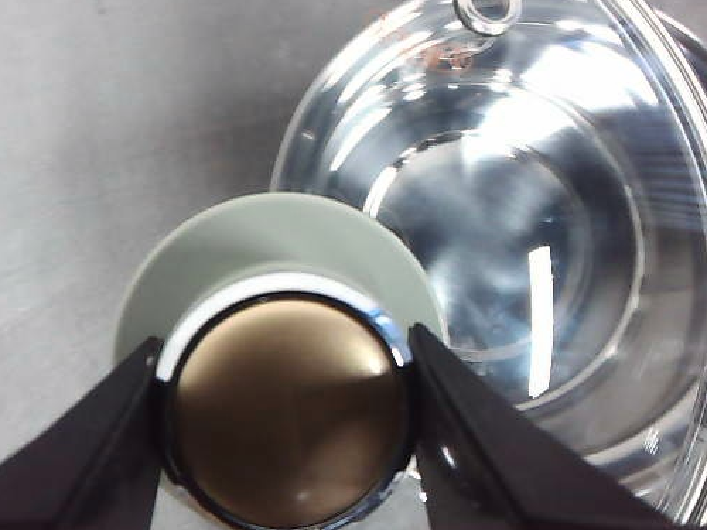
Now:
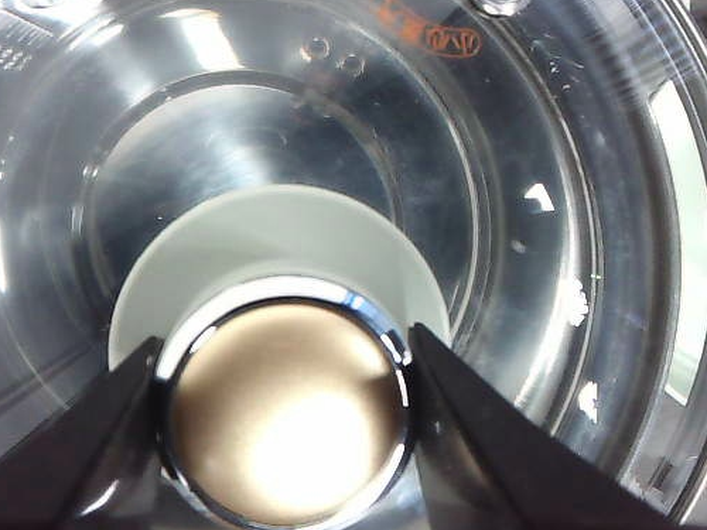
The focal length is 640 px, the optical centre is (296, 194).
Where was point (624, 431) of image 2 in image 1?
out of view
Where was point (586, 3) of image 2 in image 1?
out of view
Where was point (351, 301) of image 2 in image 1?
moved
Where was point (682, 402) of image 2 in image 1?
out of view
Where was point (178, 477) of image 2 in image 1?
on the gripper
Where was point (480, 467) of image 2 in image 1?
on the gripper
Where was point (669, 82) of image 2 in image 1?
out of view
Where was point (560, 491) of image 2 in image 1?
on the gripper
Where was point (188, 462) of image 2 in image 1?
on the gripper
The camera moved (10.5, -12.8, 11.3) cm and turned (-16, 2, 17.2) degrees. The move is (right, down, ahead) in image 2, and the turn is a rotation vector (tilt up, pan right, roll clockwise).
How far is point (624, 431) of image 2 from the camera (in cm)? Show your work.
Same point in image 1: out of view, so can't triangulate
Depth ≈ 17.0 cm
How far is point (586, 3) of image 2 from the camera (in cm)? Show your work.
Same point in image 1: out of view, so can't triangulate
Depth ≈ 16.2 cm
